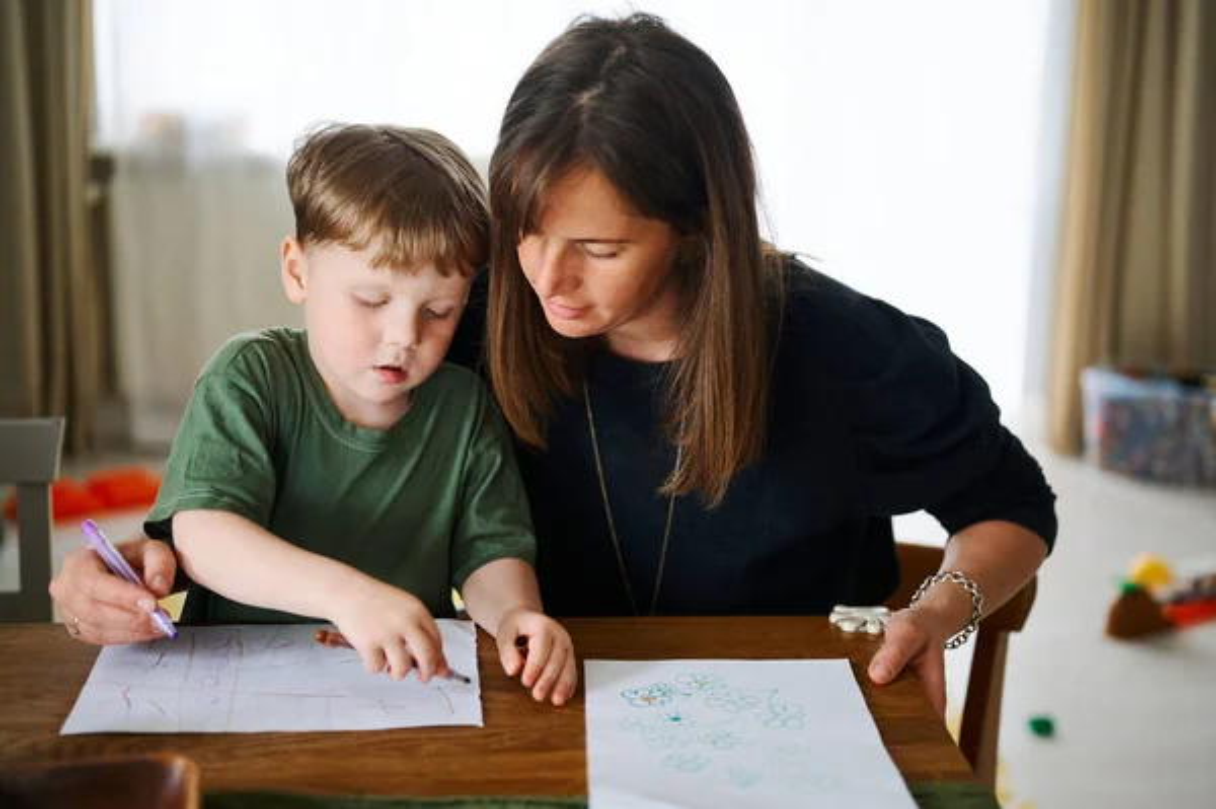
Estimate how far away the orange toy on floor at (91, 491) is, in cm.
349.7
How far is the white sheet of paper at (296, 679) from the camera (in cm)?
106.5
